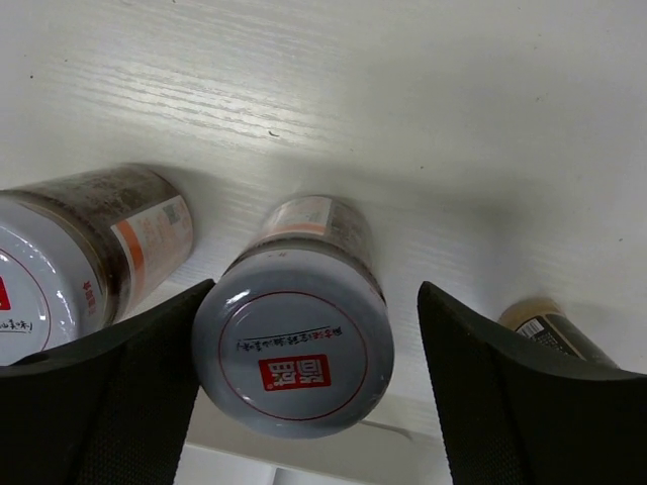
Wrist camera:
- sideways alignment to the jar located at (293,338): 0.2 in to the left.
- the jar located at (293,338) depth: 4.4 in.
